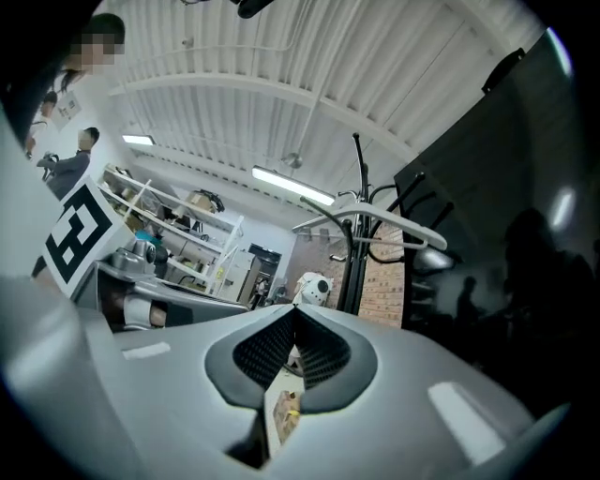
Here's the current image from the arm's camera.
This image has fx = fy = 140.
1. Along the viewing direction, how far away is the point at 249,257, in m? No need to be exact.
3.23 metres.
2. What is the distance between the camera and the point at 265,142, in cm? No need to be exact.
173 centimetres.
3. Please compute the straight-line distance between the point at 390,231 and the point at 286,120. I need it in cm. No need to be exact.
175 centimetres.
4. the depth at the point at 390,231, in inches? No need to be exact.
56 inches.
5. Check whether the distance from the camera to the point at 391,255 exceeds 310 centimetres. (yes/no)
No.
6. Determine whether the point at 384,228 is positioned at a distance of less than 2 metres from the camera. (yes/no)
Yes.
